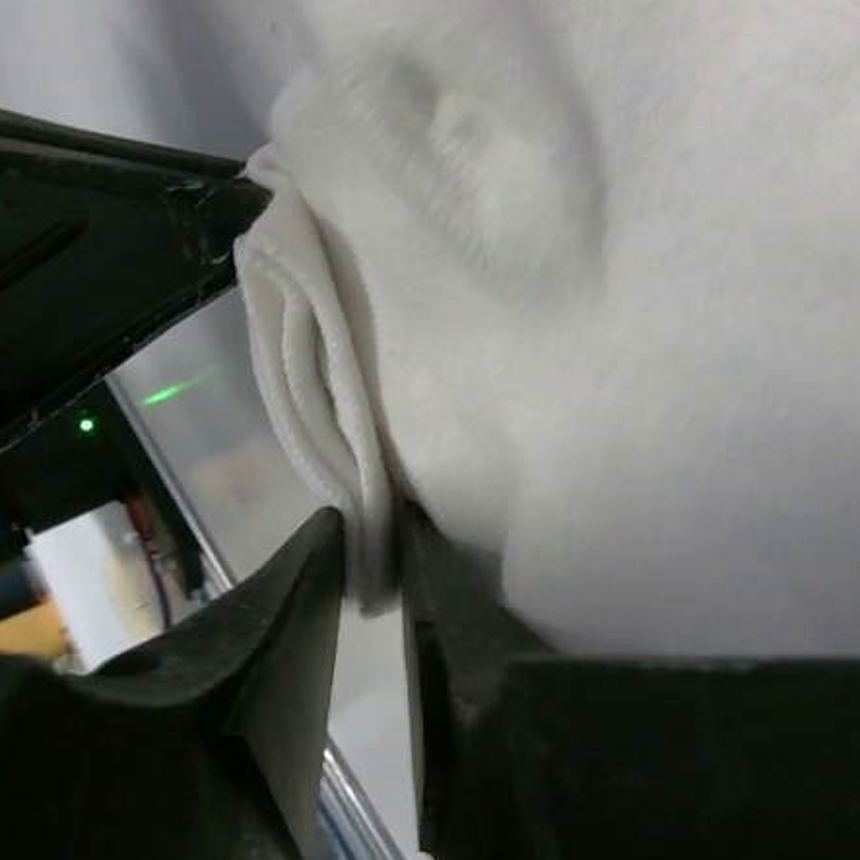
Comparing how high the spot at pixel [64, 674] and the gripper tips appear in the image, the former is lower.
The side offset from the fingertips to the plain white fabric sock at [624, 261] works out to 1 in to the right.
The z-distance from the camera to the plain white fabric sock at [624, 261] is 3 in.
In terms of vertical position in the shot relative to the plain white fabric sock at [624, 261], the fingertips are further down.
